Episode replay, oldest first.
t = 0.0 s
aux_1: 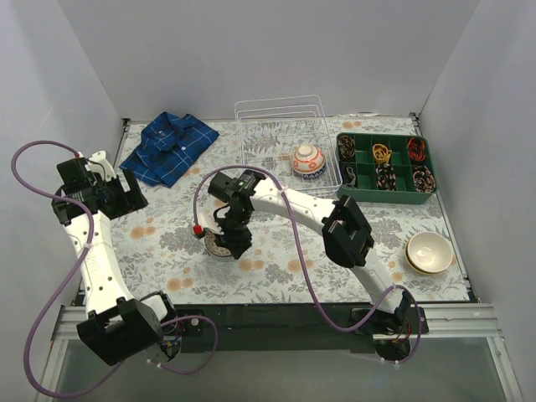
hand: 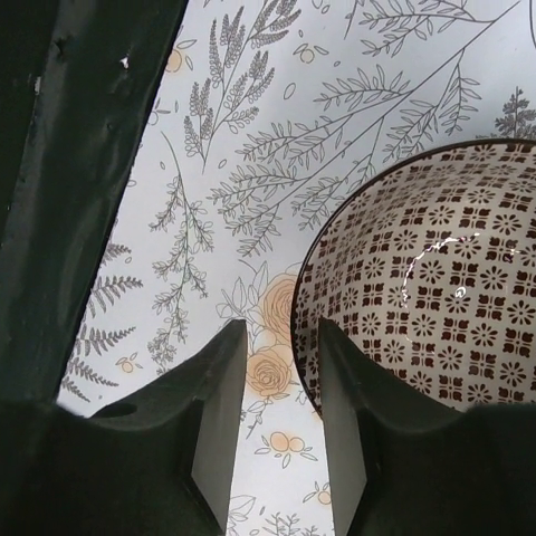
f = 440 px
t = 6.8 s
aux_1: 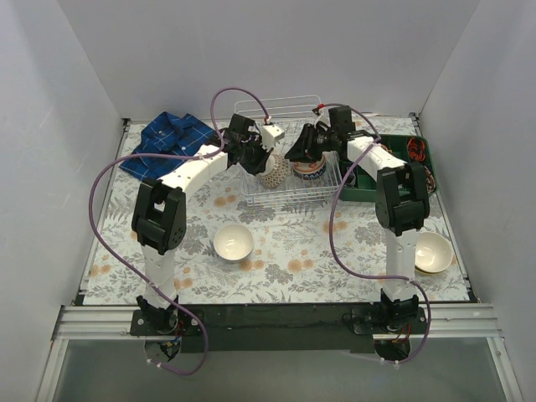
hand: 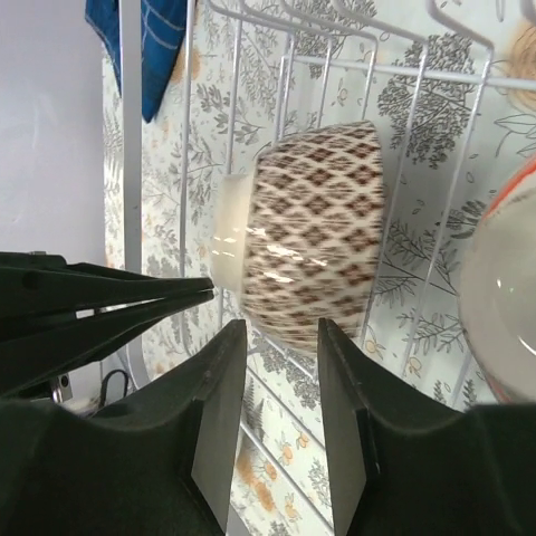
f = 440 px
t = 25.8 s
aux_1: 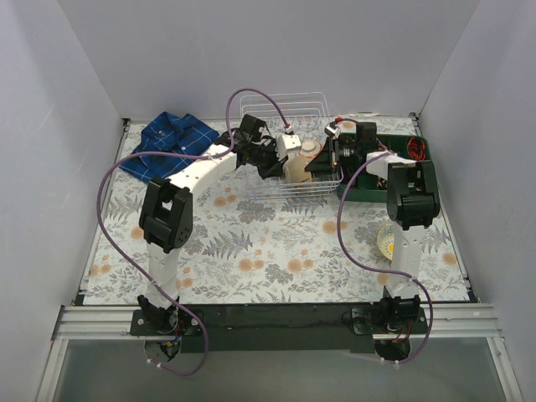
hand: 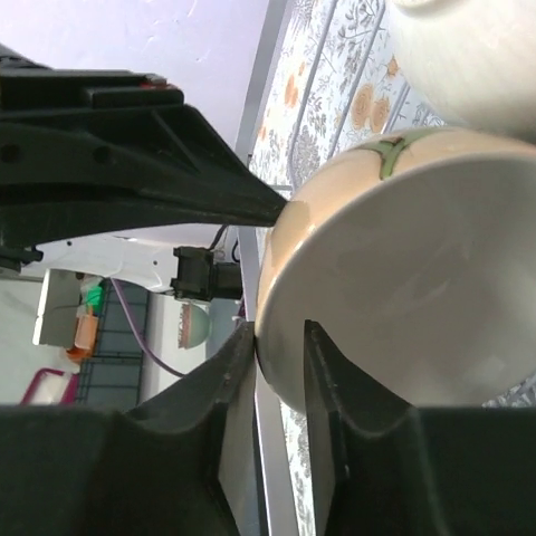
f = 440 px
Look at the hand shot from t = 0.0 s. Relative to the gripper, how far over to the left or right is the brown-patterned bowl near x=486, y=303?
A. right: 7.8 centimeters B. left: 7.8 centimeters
A.
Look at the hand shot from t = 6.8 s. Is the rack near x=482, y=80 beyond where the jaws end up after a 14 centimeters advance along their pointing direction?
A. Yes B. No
B.
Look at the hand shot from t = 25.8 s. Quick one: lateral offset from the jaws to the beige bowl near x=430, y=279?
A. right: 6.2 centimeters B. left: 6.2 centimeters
A.
